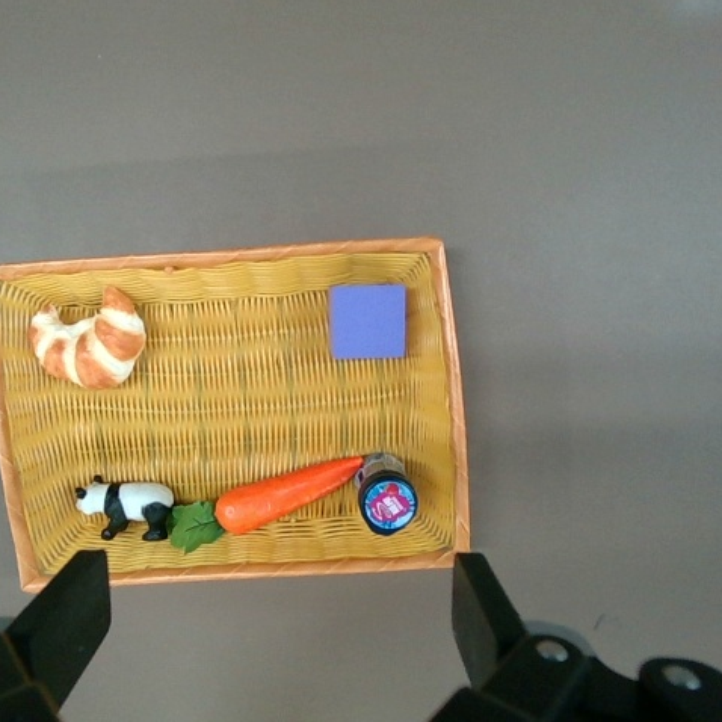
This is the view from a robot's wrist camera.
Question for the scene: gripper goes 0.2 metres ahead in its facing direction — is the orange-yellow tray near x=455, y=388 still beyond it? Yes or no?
Yes.

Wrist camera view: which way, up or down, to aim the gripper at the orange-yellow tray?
up

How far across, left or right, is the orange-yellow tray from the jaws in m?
right 0.124

